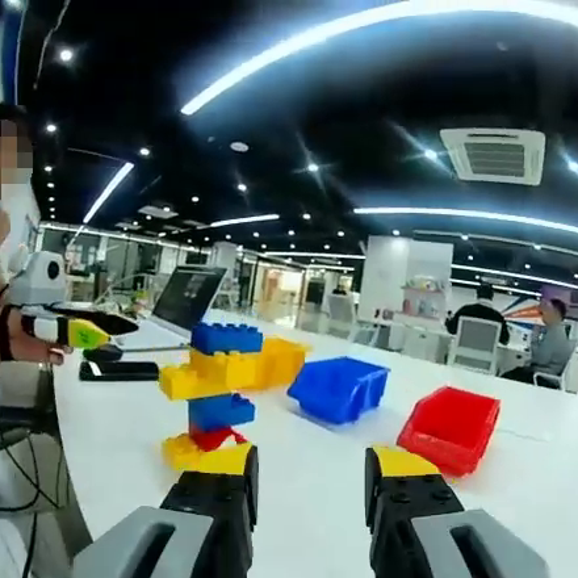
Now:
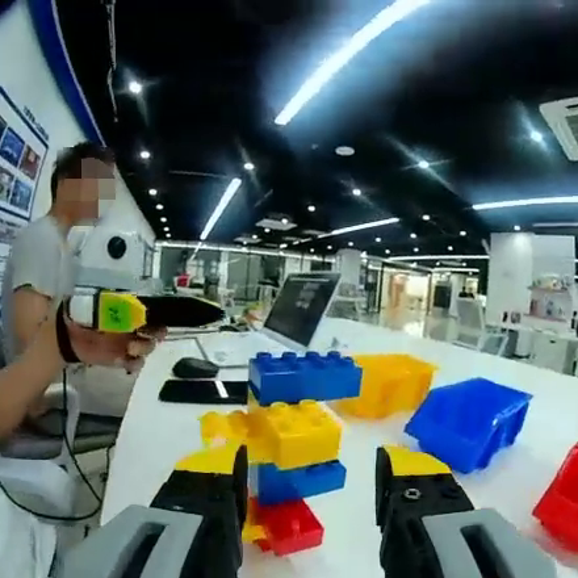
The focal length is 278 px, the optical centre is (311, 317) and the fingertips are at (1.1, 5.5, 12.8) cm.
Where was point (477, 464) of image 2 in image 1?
[347, 417]
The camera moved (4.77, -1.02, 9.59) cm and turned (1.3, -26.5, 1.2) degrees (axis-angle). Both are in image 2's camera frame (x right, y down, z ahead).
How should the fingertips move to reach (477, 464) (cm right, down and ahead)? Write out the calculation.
Match in image 1: (347, 417)
Lens distortion: too large to triangulate
Estimated depth ≈ 25.8 cm
Right of the camera ≈ 20.3 cm
Down from the camera ≈ 18.0 cm
Offset = (right, down, depth) - fingertips = (20.3, 18.0, 25.8) - (1.1, 5.5, 12.8) = (19.2, 12.5, 13.0) cm
If I closed now, would that point be between the fingertips? no
